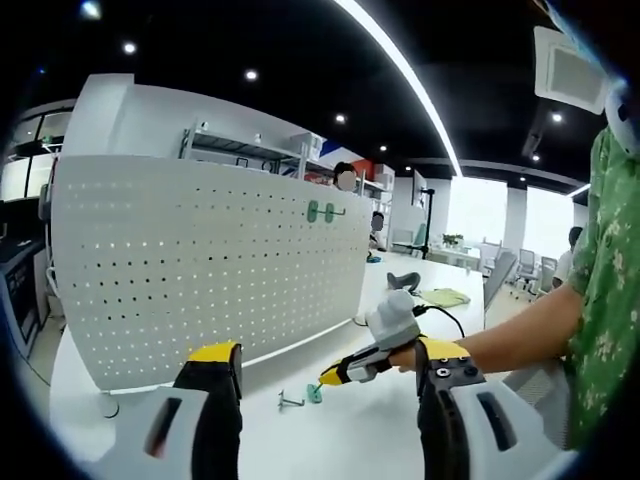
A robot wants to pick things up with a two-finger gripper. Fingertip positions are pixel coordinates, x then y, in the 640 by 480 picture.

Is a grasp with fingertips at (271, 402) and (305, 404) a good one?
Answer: Yes

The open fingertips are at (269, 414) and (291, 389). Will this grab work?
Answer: Yes

